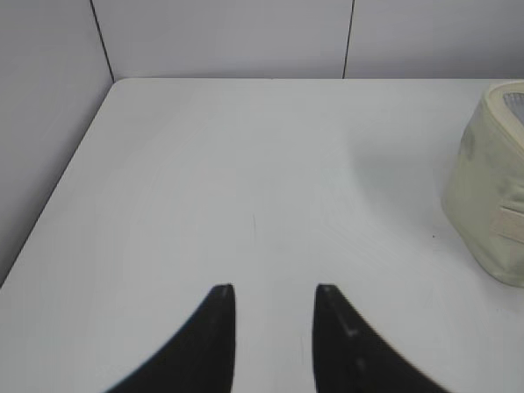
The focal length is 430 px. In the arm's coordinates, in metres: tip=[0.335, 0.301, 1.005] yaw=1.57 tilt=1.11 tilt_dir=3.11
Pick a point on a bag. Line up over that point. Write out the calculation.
Bag: at (503, 184)
Spot straight below the gripper: below the picture
Gap right in the picture ≈ 0.207 m
Gap up in the picture ≈ 0.206 m
Picture right, in the arm's axes = (cos(yaw), sin(yaw)) = (cos(1.57), sin(1.57)) = (0.001, 1.000)
Picture up, in the arm's axes = (-sin(yaw), cos(yaw)) = (-1.000, 0.001)
Move = gap right * picture right + gap up * picture up = 0.207 * (0.001, 1.000) + 0.206 * (-1.000, 0.001) = (-0.206, 0.207) m
Target = tip + move = (0.335, 0.301) + (-0.206, 0.207) = (0.129, 0.508) m
Distance to move = sqrt((-0.206)^2 + 0.207^2) = 0.292 m
Lined up to begin with (within 0.02 m)? 0.292 >= 0.02, so no
